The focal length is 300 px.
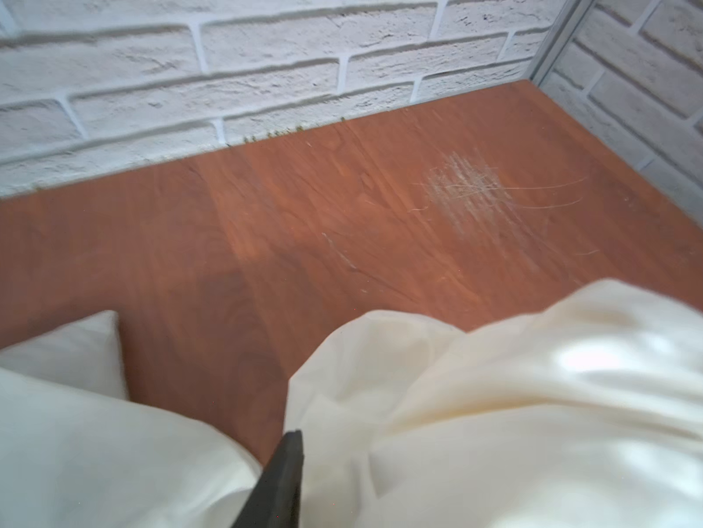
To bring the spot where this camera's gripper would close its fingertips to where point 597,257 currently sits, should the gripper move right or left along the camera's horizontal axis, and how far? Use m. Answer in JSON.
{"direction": "right", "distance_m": 0.298}

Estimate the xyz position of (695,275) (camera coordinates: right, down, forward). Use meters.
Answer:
(0.422, 0.013, 0.373)

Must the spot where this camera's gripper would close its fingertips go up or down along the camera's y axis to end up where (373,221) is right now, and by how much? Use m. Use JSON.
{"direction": "up", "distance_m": 0.097}

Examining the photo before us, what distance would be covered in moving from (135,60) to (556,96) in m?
0.695

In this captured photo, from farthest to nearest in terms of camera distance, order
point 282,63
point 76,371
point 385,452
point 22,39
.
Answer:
point 282,63, point 22,39, point 76,371, point 385,452

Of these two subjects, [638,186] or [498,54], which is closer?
[638,186]

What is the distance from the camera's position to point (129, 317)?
25.0cm

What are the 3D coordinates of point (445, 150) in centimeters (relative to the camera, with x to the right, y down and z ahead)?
(13.0, -14.7, 41.9)

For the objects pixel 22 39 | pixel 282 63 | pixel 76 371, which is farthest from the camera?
pixel 282 63

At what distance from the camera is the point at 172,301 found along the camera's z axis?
0.262m

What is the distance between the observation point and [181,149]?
36.0cm

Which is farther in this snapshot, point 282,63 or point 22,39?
point 282,63

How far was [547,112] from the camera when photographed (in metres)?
0.506

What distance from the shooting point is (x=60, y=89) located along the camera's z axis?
0.879 ft

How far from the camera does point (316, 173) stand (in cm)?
36.4

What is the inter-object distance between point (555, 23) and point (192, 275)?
66.4cm

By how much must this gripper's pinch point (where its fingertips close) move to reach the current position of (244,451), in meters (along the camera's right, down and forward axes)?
(-0.074, 0.073, 0.113)

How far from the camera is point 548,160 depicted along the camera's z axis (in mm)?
442

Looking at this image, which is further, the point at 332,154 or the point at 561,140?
the point at 561,140

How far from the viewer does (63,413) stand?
0.161 m

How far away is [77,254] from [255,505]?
1.059 feet

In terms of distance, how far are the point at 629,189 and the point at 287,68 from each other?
0.496 metres

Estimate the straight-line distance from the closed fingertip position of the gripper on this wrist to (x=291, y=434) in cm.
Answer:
1.7

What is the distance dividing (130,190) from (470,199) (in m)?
0.393

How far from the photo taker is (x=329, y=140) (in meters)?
0.396

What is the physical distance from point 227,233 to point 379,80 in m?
0.299

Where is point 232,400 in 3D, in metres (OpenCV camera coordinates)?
(-0.095, 0.101, 0.230)
